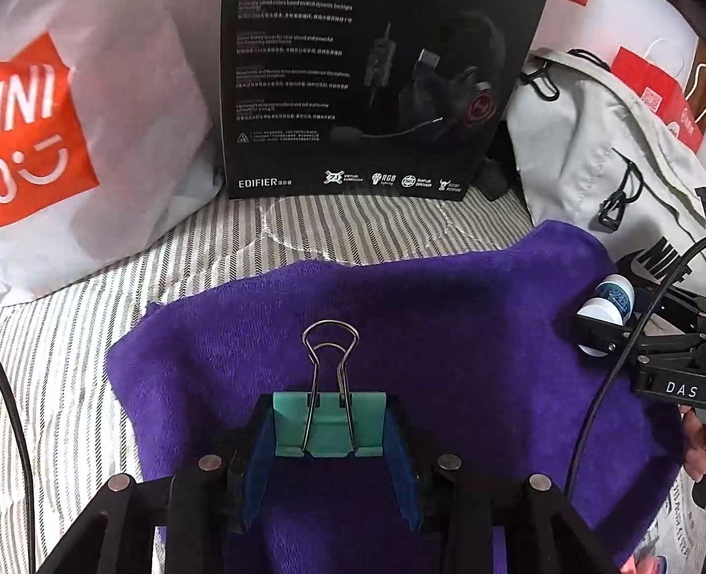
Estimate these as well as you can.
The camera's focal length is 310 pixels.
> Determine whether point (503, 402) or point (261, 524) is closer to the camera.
point (261, 524)
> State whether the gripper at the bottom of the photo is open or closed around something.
The gripper's jaws are parted, with a teal binder clip between them.
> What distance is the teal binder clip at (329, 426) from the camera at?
about 10.4 cm
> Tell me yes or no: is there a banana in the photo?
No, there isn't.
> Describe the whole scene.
A purple towel lies on a striped, quilted surface, with a teal binder clip between the dark jaws of a gripper in the foreground. Behind it are a black Edifier headset box, a white bag with a red-orange logo on the left, and a pale bag with black cords on the right. Another black device and a small white container are at the right edge.
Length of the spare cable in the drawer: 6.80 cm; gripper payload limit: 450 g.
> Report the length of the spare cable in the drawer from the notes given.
The spare cable in the drawer is 6.80 cm long.
